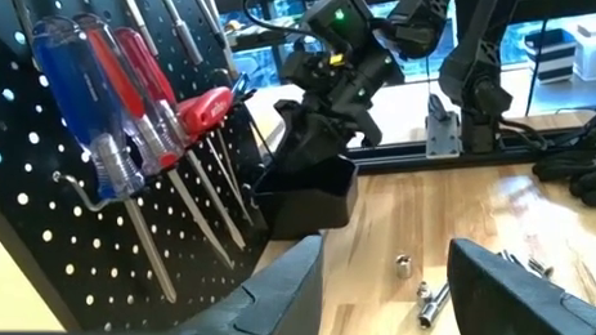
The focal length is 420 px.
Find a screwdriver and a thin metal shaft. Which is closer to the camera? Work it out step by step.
Screwdriver: at (63, 50), depth ≈ 22.5 cm
Thin metal shaft: at (157, 264), depth ≈ 30.6 cm
Depths: 22.5 < 30.6
Closer: screwdriver
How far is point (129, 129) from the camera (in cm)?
27.1
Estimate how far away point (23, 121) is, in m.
0.229
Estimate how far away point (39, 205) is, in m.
0.233
